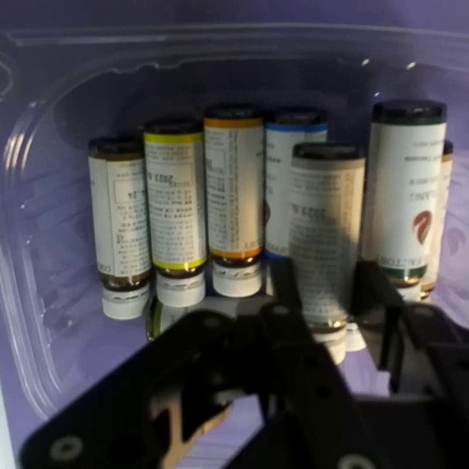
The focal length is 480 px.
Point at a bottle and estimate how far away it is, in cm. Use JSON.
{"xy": [116, 158], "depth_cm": 18.7}
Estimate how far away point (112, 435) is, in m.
0.08
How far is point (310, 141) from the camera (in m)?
0.18
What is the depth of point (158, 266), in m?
0.20
